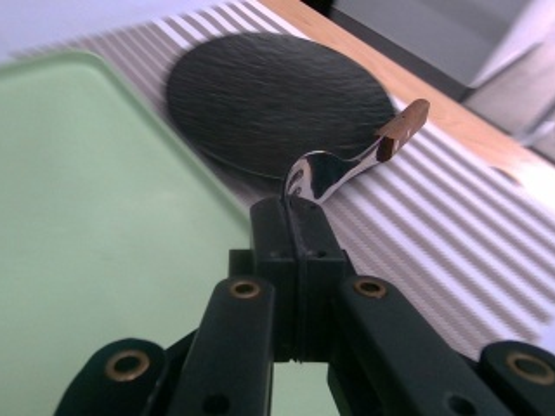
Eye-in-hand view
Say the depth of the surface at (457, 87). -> I'd estimate 1474 millimetres.
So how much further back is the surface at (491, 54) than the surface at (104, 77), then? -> The surface at (491, 54) is 1034 millimetres farther back.
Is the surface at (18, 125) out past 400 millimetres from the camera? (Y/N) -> N
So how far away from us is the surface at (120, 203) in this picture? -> That's 253 millimetres.
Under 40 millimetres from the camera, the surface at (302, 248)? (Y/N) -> N
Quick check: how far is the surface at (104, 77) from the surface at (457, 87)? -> I'd say 1455 millimetres.
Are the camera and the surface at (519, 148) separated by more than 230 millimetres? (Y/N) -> Y
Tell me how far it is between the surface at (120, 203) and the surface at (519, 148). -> About 384 millimetres apart.
